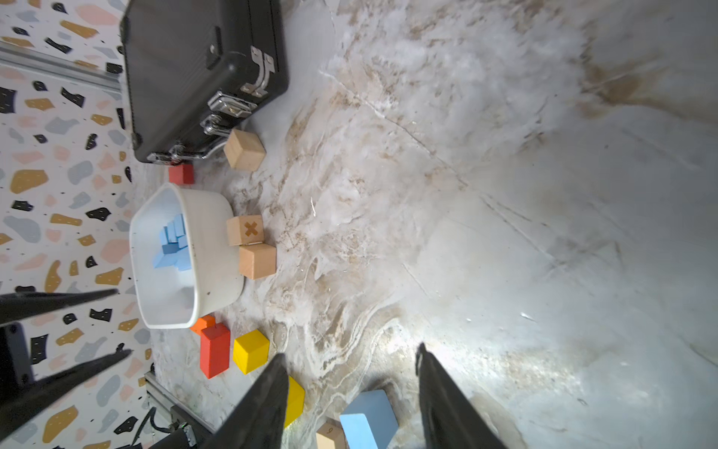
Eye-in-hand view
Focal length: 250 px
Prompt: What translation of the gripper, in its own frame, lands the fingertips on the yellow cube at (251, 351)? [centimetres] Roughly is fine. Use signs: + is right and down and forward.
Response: (-12, 17, 13)

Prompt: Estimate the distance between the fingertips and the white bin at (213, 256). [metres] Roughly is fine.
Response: 0.26

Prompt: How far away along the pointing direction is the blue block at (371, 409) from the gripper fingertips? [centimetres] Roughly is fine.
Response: 5

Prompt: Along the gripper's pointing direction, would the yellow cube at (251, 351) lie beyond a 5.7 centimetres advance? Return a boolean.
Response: True

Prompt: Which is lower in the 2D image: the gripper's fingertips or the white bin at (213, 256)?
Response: The gripper's fingertips

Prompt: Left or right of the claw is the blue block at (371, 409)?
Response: right

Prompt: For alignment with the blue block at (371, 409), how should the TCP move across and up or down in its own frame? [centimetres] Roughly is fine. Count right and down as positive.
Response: (1, 12)

